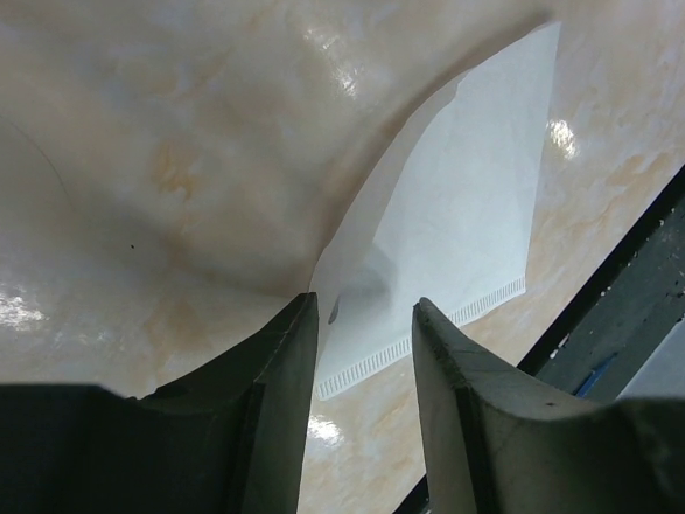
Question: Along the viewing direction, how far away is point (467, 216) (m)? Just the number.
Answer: 0.172

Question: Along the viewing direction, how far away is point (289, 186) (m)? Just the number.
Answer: 0.134

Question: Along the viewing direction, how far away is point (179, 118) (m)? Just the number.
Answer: 0.112

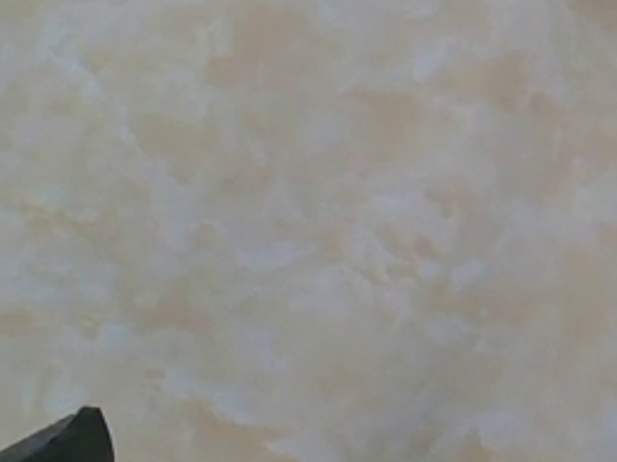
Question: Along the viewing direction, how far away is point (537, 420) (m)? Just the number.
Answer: 0.297

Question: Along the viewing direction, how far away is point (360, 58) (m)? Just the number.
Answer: 0.350

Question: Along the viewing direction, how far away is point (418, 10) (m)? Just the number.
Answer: 0.355

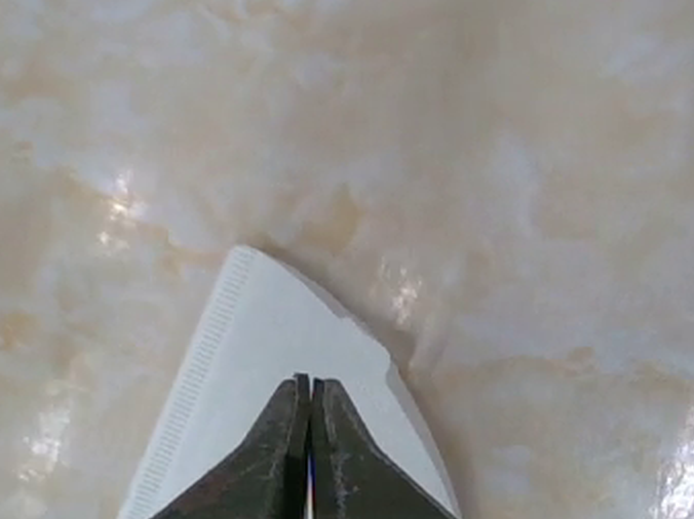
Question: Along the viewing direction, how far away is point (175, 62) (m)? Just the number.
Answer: 0.248

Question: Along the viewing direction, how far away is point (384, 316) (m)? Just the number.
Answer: 0.230

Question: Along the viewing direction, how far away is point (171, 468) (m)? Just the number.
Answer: 0.243

